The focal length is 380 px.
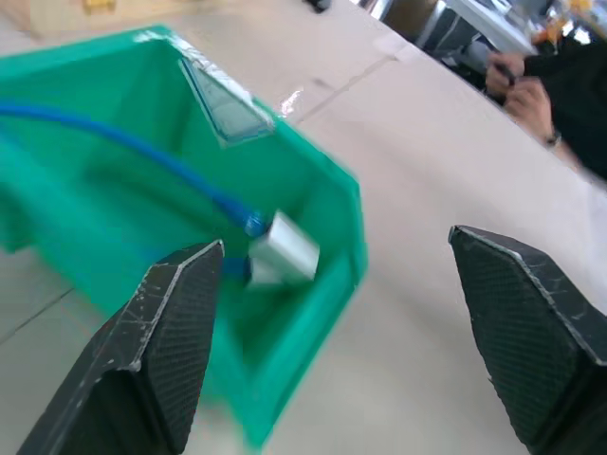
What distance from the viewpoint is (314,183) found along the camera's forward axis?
21.6 centimetres

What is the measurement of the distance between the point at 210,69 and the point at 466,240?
0.598 ft

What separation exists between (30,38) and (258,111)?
224mm

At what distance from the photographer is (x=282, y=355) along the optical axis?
0.15 m

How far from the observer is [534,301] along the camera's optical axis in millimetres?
67

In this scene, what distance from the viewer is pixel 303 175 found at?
21.7 centimetres

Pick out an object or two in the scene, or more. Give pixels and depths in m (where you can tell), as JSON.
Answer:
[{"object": "thin bright-blue cable", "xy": [132, 141]}, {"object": "tiny white boxy coupler", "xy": [281, 251], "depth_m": 0.200}]

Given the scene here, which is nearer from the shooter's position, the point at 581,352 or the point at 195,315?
the point at 581,352

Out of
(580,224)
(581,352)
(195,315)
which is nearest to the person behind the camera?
(581,352)

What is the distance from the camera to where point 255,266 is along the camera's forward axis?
0.21 metres

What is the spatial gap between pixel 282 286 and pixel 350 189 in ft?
0.22

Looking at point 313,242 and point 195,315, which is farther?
point 313,242

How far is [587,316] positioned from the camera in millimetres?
61

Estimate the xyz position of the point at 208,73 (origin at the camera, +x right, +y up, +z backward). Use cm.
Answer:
(-5.5, 8.9, -21.4)

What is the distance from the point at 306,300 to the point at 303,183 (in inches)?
2.85

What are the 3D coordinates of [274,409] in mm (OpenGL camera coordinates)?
(-11, -69, -142)

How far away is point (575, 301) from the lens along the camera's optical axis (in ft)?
0.21

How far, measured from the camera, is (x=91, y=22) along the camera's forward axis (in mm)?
319
